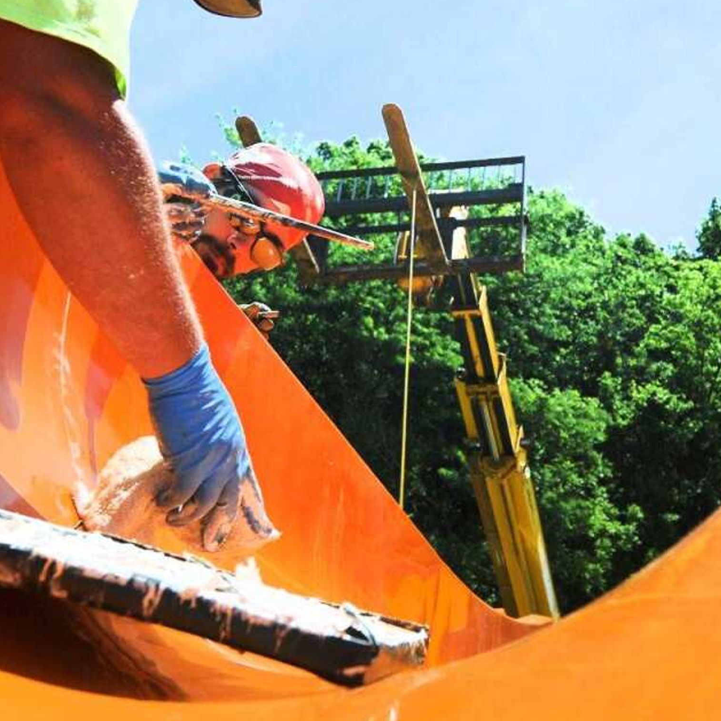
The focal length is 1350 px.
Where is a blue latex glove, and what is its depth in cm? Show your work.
Location: (200, 446)
Edges: (187, 361), (214, 537)
Size in the image = sqrt((214 - 187)^2 + (537 - 361)^2) = 178 px
Real size: about 17.1 cm
Depth = focal length * real size / size in the image = 1350 * 17.1 / 178 = 129.7 cm
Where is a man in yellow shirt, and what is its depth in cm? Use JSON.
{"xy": [66, 33], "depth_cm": 109.4}
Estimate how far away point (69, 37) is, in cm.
109.5
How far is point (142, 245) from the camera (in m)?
1.133
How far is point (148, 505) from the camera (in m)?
1.306
